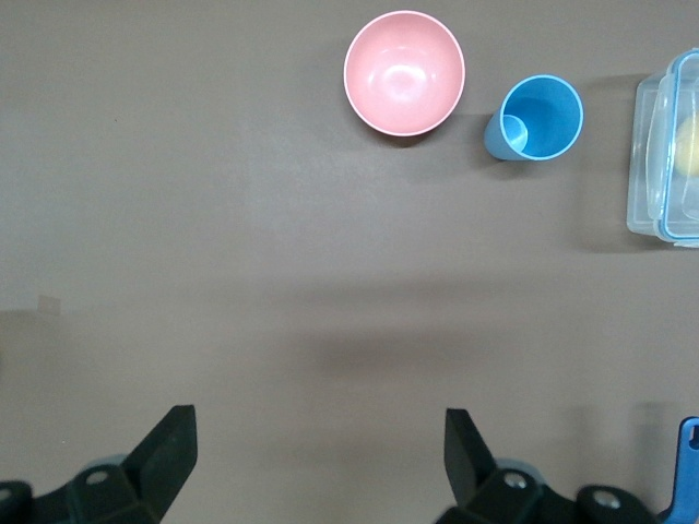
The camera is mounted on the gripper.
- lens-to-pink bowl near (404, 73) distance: 509 millimetres.
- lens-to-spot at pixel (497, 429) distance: 569 millimetres.
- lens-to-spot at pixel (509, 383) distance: 562 millimetres.
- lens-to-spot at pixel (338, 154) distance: 533 millimetres.
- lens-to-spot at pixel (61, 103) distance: 532 millimetres.
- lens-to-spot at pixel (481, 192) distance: 535 millimetres.
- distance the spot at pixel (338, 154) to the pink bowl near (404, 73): 125 millimetres.
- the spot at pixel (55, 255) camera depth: 554 millimetres.
